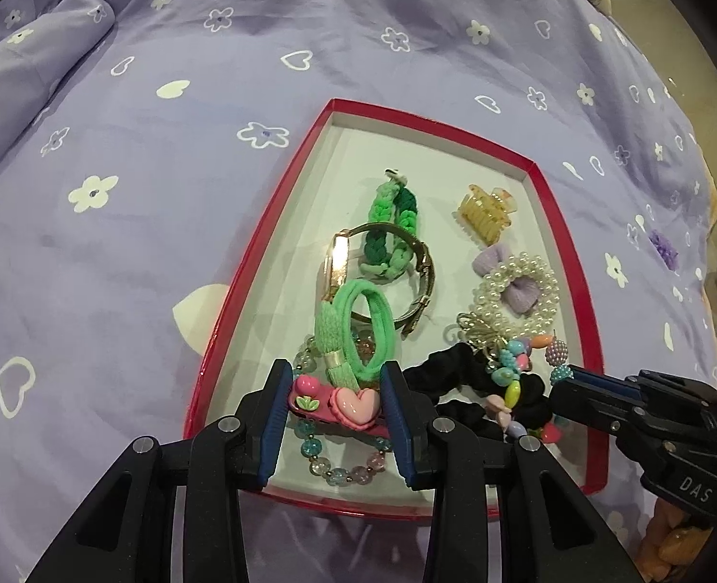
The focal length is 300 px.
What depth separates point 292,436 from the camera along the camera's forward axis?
0.377ft

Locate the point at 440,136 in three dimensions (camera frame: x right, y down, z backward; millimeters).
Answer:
(79, -145, -245)

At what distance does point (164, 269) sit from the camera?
135 mm

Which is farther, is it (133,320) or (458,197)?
(458,197)

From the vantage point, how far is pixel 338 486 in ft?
0.35

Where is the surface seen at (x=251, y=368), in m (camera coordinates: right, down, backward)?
(-0.049, 0.035, -0.127)

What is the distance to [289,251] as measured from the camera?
164mm

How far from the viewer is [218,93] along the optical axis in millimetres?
218

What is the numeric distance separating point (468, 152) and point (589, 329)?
193 millimetres

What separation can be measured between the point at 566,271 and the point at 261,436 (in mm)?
225

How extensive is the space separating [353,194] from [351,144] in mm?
67

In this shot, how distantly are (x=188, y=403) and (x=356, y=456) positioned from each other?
0.08m

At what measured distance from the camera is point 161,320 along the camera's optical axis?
122 millimetres

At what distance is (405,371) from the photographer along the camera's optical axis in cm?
13.1

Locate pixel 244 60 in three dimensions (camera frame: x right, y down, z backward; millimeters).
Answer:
(-123, -265, -244)

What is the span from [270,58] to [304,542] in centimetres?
41.4

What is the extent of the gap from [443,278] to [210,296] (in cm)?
13.3

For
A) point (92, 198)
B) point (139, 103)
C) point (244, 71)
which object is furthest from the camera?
point (244, 71)

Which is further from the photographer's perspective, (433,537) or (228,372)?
(228,372)

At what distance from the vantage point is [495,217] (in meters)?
0.19

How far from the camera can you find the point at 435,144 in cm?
25.2

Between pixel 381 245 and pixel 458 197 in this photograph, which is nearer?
pixel 381 245

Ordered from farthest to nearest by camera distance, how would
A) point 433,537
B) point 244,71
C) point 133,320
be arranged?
1. point 244,71
2. point 133,320
3. point 433,537
